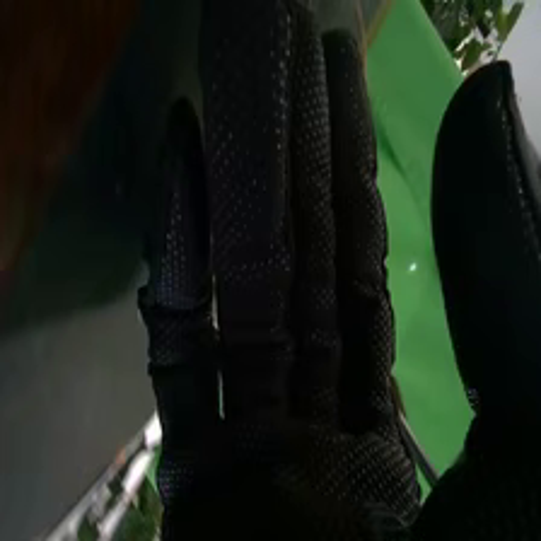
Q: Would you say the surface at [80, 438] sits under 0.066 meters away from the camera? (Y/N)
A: N
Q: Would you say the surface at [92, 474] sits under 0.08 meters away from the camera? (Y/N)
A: N
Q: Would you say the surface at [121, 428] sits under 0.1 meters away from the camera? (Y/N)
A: N
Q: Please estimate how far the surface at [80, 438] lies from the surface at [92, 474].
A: Around 50 millimeters.
